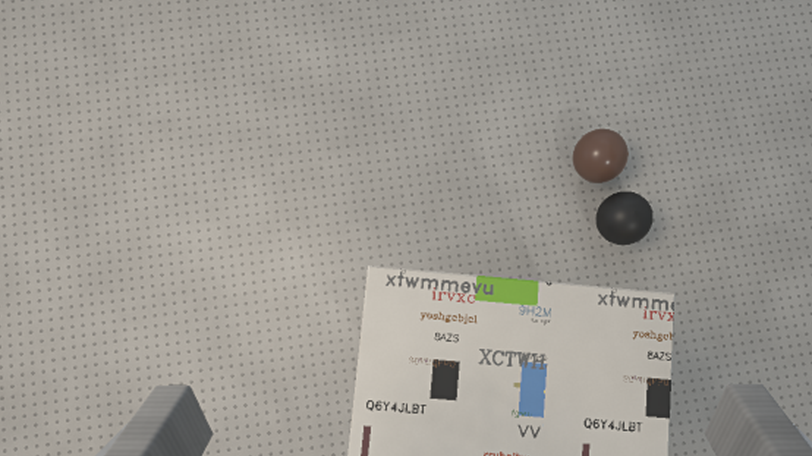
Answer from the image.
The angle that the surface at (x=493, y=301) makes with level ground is 0 deg.
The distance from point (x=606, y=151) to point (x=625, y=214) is 5.0 centimetres.
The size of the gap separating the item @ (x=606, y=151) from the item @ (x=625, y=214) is 1.1 centimetres.
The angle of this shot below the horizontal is 78 deg.
